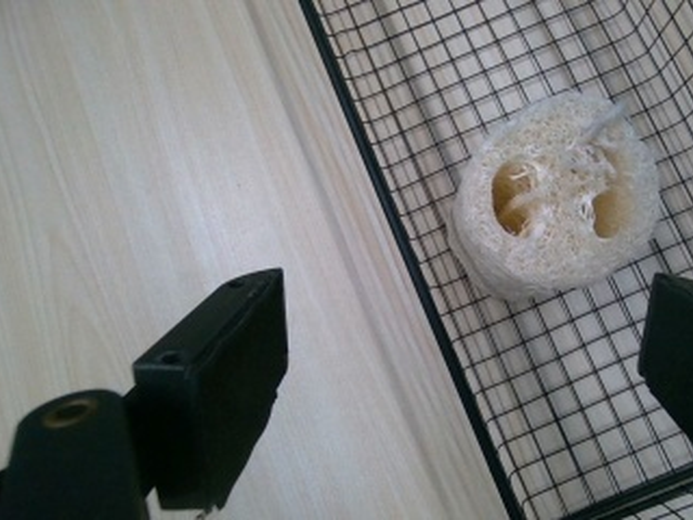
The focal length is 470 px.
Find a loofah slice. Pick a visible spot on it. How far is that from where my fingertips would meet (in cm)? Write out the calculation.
Where the fingertips would meet: pixel (454, 287), depth ≈ 11.2 cm
Loofah slice: pixel (555, 213), depth ≈ 15.2 cm
Forward = object depth - fingertip depth = 15.2 - 11.2 = 4.0 cm
Right of the fingertips ≈ 3.6 cm
Down from the fingertips ≈ -2.1 cm
Distance = √(forward² + right² + down²) = √(4.0² + 3.6² + (-2.1)²) = 5.8 cm
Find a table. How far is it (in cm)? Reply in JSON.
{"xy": [120, 161], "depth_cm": 25.0}
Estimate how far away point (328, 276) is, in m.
0.234
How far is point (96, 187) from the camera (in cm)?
24.9
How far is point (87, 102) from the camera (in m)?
0.256
